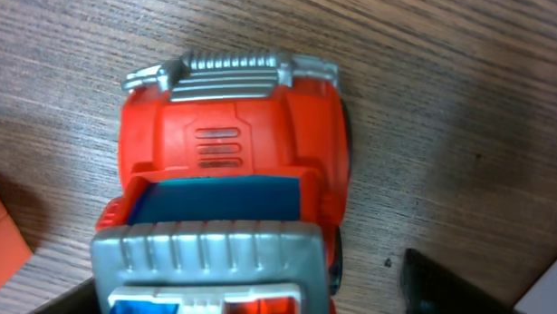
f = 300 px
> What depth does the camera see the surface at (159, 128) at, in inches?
2.8
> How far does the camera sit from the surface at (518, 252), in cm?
12.8
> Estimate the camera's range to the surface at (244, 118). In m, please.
0.069
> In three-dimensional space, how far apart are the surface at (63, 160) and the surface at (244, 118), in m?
0.084
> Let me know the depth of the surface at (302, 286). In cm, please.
6.0
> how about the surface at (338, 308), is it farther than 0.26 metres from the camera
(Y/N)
N
